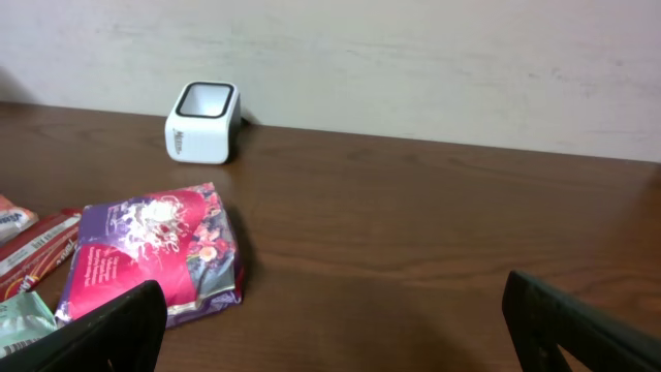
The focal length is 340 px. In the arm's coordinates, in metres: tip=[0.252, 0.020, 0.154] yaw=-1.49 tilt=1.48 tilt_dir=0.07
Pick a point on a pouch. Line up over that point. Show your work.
Pouch: pixel (156, 253)
Spot straight below the gripper: below the picture
Gap right in the picture ≈ -0.122 m
Gap up in the picture ≈ 0.124 m
Picture right, in the arm's axes = (cos(yaw), sin(yaw)) = (cos(-1.49), sin(-1.49)) = (0.081, -0.997)
Picture up, in the arm's axes = (-sin(yaw), cos(yaw)) = (0.997, 0.081)
Move = gap right · picture right + gap up · picture up = -0.122 · (0.081, -0.997) + 0.124 · (0.997, 0.081) = (0.114, 0.132) m
Goal = tip + move = (0.252, 0.020) + (0.114, 0.132) = (0.366, 0.152) m
Length of the move = √(0.114² + 0.132²) = 0.174 m
Already lined up (within 0.02 m)? 0.174 ≥ 0.02, so no
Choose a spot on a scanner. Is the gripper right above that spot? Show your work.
Scanner: pixel (203, 123)
Spot straight below the gripper: below the picture
Gap right in the picture ≈ -0.167 m
Gap up in the picture ≈ 0.374 m
Picture right, in the arm's axes = (cos(yaw), sin(yaw)) = (cos(-1.49), sin(-1.49)) = (0.081, -0.997)
Picture up, in the arm's axes = (-sin(yaw), cos(yaw)) = (0.997, 0.081)
Move = gap right · picture right + gap up · picture up = -0.167 · (0.081, -0.997) + 0.374 · (0.997, 0.081) = (0.359, 0.197) m
Goal = tip + move = (0.252, 0.020) + (0.359, 0.197) = (0.611, 0.217) m
Length of the move = √(0.359² + 0.197²) = 0.409 m
Lined up (within 0.02 m)? 0.409 ≥ 0.02, so no
